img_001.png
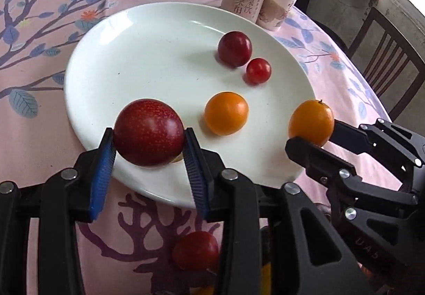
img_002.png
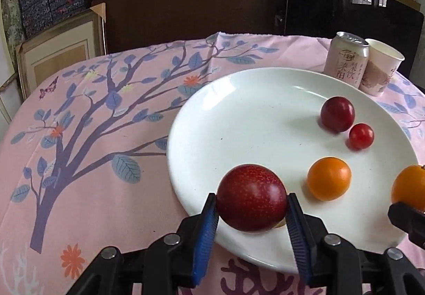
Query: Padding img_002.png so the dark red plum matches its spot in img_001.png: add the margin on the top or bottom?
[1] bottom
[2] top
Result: [1] bottom
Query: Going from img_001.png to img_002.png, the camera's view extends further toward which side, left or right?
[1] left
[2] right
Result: [1] left
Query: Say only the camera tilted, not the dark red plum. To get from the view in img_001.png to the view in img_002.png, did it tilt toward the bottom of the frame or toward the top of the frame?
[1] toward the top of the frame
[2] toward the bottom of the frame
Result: [1] toward the top of the frame
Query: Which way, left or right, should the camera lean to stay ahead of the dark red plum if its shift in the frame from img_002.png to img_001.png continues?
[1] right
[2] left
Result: [2] left
